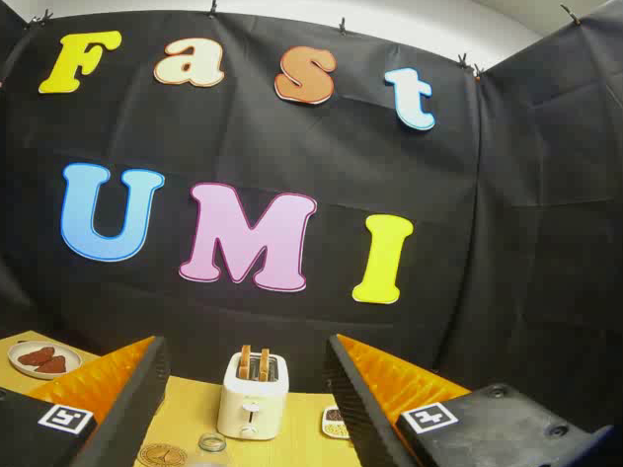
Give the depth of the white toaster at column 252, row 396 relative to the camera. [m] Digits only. 0.481
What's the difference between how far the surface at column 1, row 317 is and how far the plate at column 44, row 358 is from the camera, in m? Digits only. 0.134
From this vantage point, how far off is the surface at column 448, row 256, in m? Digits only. 0.982
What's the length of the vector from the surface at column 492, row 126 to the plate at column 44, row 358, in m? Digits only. 1.640
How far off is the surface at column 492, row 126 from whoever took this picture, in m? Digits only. 1.028
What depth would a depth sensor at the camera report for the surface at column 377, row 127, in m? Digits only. 0.959
